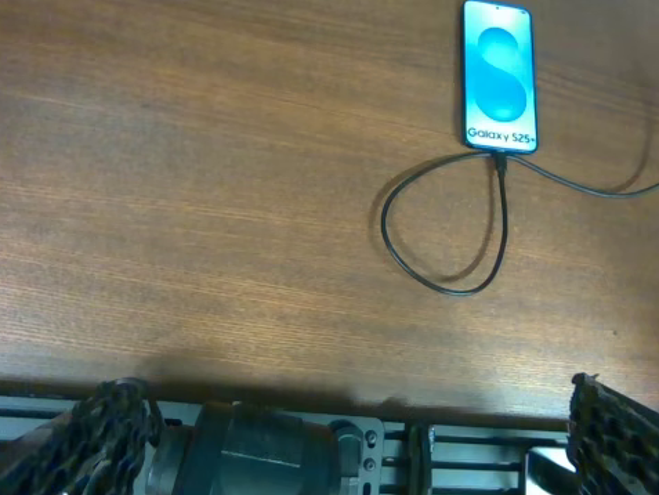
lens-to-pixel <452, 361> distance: 38.6 centimeters.
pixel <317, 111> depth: 40.3 centimeters.
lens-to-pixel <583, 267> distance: 41.8 centimeters.
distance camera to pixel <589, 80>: 45.3 centimeters.
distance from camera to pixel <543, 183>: 42.6 centimeters.
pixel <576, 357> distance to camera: 40.3 centimeters.
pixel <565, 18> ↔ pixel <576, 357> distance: 35.4 centimeters.
